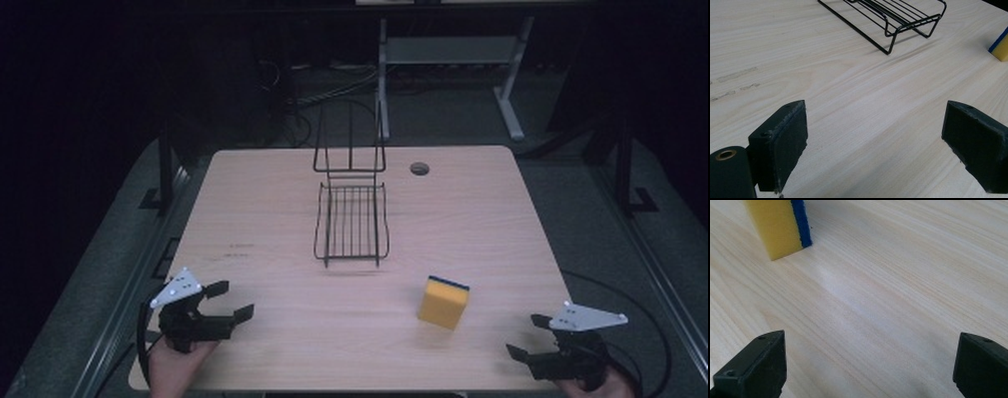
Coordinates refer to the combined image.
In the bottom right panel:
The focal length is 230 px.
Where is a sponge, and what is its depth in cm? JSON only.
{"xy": [779, 226], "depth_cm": 14.9}
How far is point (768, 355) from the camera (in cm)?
7.7
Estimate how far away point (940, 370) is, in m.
0.123
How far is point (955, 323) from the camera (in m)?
0.135
